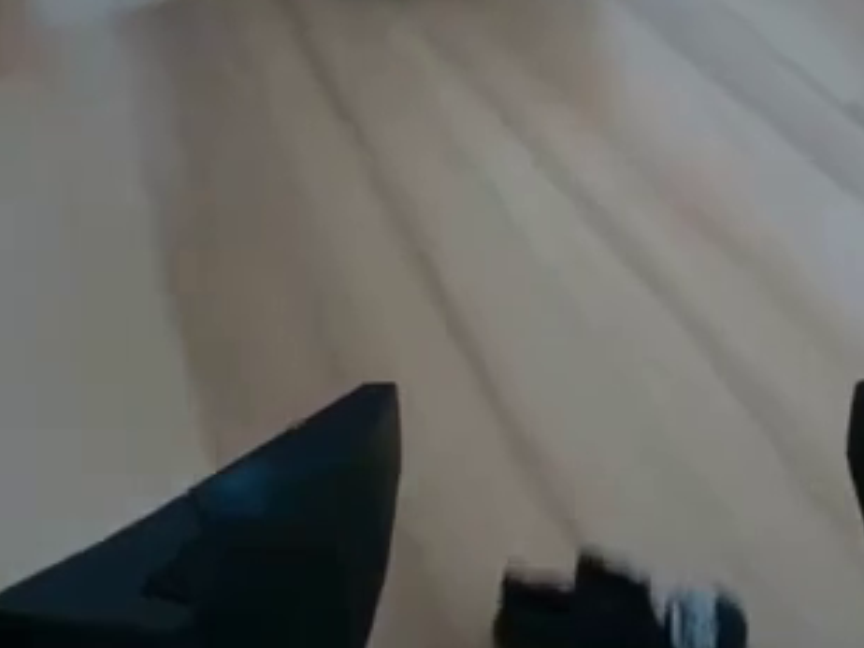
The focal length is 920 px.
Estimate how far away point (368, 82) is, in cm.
25.9
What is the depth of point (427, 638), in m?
0.139
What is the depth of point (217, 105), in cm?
25.0
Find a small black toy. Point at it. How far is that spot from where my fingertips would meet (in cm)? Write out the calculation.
Where the fingertips would meet: at (617, 421), depth ≈ 10.9 cm
Small black toy: at (638, 640), depth ≈ 13.1 cm
Ahead = object depth - fingertip depth = 13.1 - 10.9 = 2.2 cm
Right of the fingertips ≈ 0.5 cm
Down from the fingertips ≈ 3.6 cm
Total distance = sqrt(ahead^2 + right^2 + down^2) = sqrt(2.2^2 + 0.5^2 + 3.6^2) = 4.2 cm
